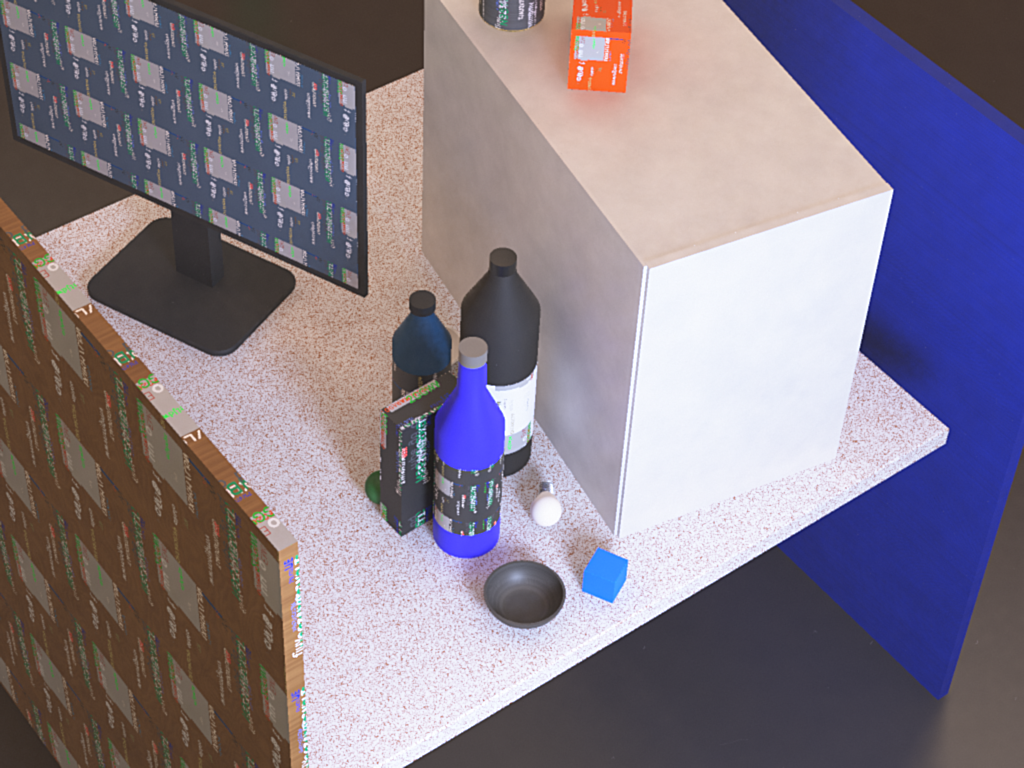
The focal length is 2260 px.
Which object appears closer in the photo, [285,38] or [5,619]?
[5,619]

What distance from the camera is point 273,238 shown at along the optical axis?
104.54 inches

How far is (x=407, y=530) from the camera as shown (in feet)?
8.368

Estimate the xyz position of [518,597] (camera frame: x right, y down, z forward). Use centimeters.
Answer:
(0.7, 23.6, 249.4)

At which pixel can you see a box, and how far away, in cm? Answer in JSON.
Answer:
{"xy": [600, 45], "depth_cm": 239.9}

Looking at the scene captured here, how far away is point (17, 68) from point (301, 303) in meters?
0.443

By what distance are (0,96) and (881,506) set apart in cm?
183.7

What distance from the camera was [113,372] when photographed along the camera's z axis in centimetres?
213.7

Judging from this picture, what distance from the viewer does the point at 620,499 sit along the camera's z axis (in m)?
2.521

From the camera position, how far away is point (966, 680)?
325.0cm

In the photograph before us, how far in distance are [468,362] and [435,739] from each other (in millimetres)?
401

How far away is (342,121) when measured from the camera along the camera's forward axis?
8.067 feet

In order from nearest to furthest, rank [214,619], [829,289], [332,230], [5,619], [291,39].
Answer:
[214,619], [829,289], [332,230], [5,619], [291,39]

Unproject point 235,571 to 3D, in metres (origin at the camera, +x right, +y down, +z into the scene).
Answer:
(-0.256, 0.174, 2.091)

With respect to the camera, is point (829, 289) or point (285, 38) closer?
point (829, 289)

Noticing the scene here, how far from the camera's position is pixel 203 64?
252.1cm

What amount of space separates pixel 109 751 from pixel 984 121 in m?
1.311

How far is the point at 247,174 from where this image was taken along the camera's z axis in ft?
8.545
